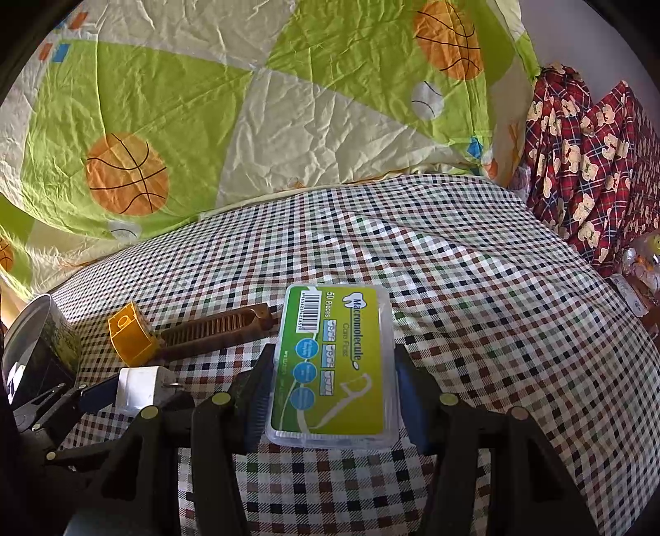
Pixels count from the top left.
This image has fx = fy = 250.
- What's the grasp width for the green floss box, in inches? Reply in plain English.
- I'd estimate 2.0 inches.
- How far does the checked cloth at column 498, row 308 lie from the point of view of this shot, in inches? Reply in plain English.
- Close to 6.9 inches.
